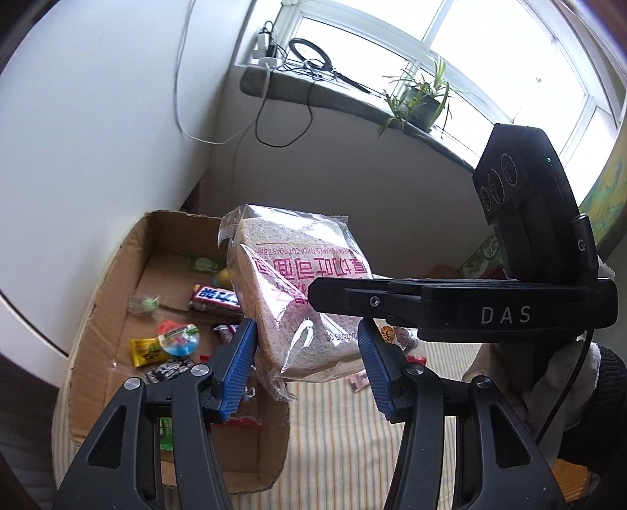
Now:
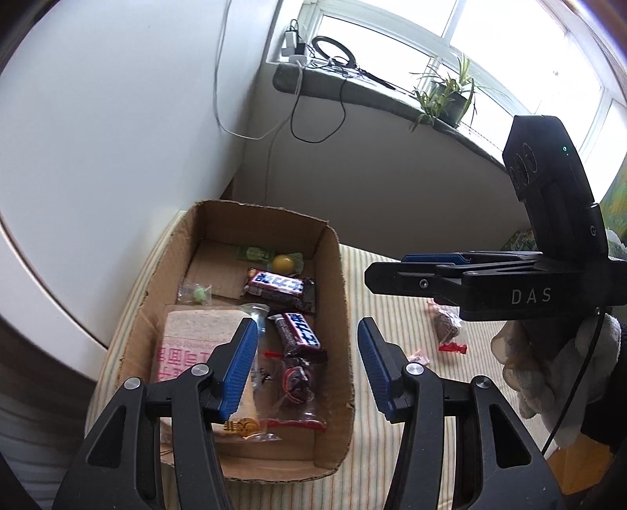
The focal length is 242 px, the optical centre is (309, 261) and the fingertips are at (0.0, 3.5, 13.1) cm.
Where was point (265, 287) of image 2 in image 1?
[209, 302]
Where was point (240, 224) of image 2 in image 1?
[190, 234]
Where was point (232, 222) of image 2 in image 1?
[182, 232]
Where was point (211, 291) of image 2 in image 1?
[158, 302]
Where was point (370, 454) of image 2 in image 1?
[317, 469]
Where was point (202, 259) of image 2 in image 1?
[153, 269]
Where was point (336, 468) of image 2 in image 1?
[271, 484]
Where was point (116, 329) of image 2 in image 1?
[72, 338]
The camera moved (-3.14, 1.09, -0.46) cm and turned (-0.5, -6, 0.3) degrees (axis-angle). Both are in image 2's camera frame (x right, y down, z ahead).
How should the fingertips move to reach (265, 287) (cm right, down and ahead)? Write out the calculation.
In image 1: (209, 302)
Lens distortion: too large to triangulate
Estimated depth ~ 23.9 cm
Right of the camera = (x - centre x) * depth / focal length = (265 - 309) * 23.9 / 242 = -4.3 cm
Down from the camera = (y - centre y) * depth / focal length = (287 - 261) * 23.9 / 242 = 2.6 cm
From the fingertips = (right, down, depth) - fingertips = (-4.3, 2.6, 23.9) - (0.0, 3.5, 13.1) = (-4.3, -0.9, 10.8) cm
Between the fingers? no
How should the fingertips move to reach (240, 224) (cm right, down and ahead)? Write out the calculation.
In image 1: (190, 234)
Lens distortion: too large to triangulate
Estimated depth ~ 27.4 cm
Right of the camera ~ -8.1 cm
Down from the camera ~ -4.4 cm
From the fingertips = (right, down, depth) - fingertips = (-8.1, -4.4, 27.4) - (0.0, 3.5, 13.1) = (-8.1, -7.9, 14.3) cm
Between the fingers? no
